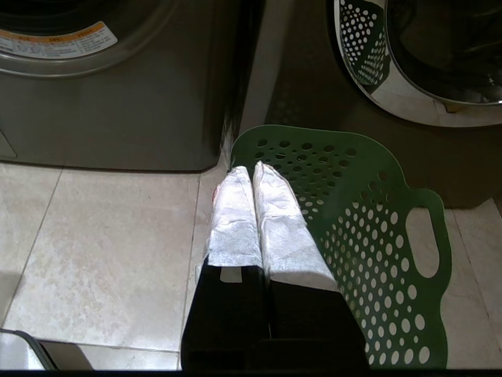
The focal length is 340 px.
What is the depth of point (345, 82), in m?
0.547
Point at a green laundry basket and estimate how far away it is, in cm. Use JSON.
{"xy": [341, 172], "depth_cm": 61.9}
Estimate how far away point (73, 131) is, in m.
0.694
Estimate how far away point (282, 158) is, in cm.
60.0
